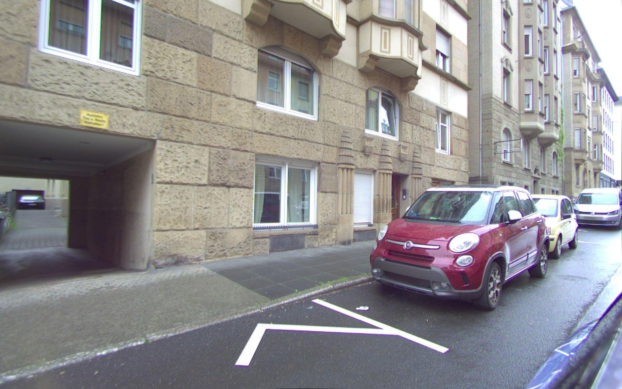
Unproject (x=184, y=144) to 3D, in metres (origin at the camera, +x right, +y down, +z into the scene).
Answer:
(-2.35, -0.86, 6.17)

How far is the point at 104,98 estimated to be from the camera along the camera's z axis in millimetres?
5315

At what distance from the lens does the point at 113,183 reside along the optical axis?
882cm

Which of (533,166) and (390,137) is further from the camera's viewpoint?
(533,166)

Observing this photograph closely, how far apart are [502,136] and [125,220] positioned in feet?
59.1

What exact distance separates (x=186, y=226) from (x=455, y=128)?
11.8 meters

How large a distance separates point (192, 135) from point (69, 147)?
10.8ft

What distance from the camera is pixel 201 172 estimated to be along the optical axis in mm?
6376

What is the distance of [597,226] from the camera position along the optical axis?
14527mm

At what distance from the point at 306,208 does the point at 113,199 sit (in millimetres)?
5287

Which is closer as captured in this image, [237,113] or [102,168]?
[237,113]

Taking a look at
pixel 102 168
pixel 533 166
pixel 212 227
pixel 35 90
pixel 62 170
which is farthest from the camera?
pixel 533 166

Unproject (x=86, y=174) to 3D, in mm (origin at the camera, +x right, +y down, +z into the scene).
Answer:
(-8831, -623, 12901)

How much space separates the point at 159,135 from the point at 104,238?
555 centimetres

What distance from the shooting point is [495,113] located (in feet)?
54.6

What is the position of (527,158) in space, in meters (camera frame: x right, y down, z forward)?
(14.25, -2.03, 20.75)

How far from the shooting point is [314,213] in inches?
338

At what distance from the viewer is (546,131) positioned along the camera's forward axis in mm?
21839

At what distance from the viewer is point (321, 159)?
8.52 meters

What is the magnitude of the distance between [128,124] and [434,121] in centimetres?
1077

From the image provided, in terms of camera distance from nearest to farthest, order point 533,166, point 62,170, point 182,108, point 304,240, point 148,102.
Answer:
point 148,102, point 182,108, point 304,240, point 62,170, point 533,166

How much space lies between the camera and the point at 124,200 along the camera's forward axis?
7758 millimetres

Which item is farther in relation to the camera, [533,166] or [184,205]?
[533,166]
